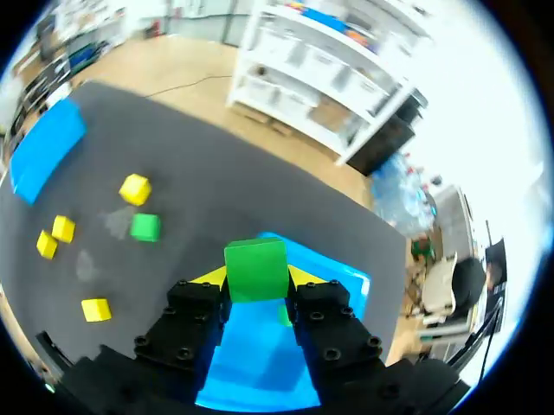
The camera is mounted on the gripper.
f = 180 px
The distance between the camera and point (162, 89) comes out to 1.34 m.
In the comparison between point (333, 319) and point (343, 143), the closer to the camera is point (333, 319).
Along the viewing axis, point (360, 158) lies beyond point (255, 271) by 1.35 m.
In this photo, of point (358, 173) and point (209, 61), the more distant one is point (209, 61).
